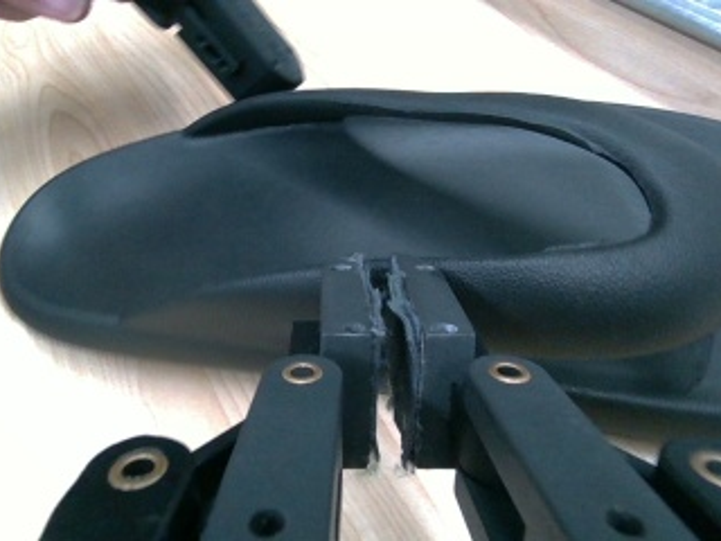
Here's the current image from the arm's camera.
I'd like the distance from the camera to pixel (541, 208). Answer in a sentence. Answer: It's roughly 14.1 centimeters from the lens.
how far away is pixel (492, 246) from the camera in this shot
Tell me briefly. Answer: 14.8 centimeters or so.
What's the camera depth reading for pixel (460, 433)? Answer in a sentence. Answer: It's roughly 7.6 centimeters from the lens.
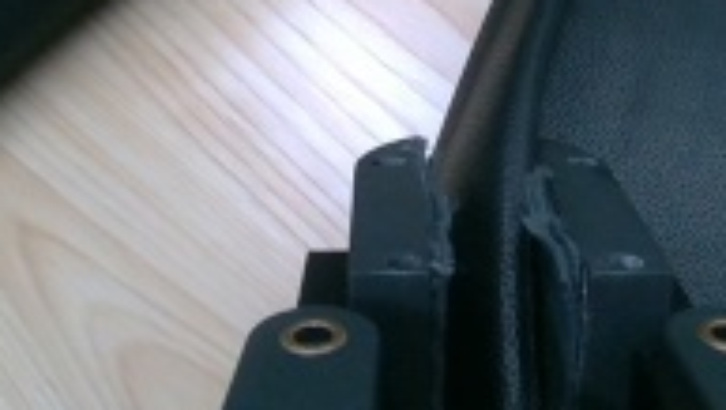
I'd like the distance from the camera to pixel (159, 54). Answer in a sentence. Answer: It's roughly 22.7 centimeters from the lens.
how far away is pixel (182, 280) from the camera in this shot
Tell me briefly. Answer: 19.8 centimeters or so.
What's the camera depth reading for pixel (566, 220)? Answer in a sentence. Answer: It's roughly 8.3 centimeters from the lens.
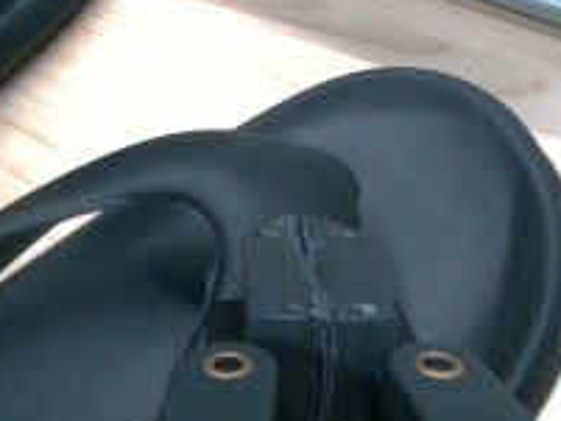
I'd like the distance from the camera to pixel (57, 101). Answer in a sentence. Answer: It's roughly 21.7 centimeters from the lens.
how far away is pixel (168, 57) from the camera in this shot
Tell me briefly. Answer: 22.1 centimeters or so.
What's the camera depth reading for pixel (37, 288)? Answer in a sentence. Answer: It's roughly 18.4 centimeters from the lens.
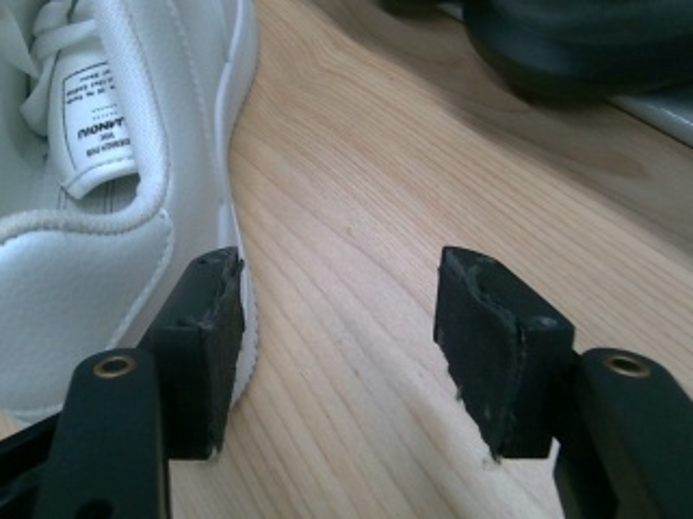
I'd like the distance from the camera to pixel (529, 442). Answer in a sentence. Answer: It's roughly 7.9 centimeters from the lens.
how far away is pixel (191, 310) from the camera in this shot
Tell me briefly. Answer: 7.3 centimeters or so.
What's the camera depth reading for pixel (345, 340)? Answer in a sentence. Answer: It's roughly 16.3 centimeters from the lens.
